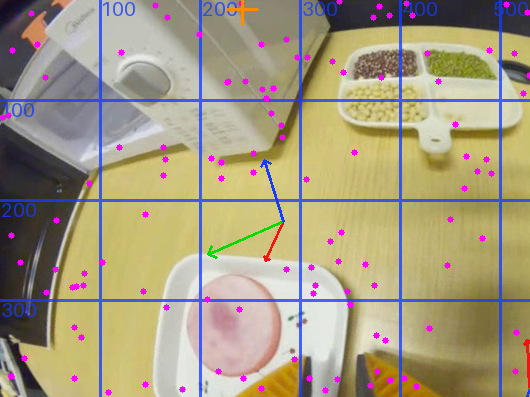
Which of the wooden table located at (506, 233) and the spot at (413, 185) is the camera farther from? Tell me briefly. Probably the spot at (413, 185).
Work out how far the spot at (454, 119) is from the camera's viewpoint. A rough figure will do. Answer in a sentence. The spot at (454, 119) sits about 17 centimetres away.
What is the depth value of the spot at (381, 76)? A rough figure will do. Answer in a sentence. It's roughly 23 centimetres from the lens.
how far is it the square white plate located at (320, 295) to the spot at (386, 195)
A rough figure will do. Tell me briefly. About 9 centimetres.
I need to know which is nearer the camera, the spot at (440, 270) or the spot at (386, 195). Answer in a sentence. It's the spot at (440, 270).
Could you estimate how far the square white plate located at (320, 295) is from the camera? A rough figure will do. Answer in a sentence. That's 16 centimetres.
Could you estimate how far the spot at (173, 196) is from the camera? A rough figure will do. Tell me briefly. Roughly 29 centimetres from the viewpoint.
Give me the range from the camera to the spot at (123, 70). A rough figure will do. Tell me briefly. About 14 centimetres.
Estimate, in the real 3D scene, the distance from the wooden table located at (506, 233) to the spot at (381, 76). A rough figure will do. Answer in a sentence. It's about 19 centimetres.
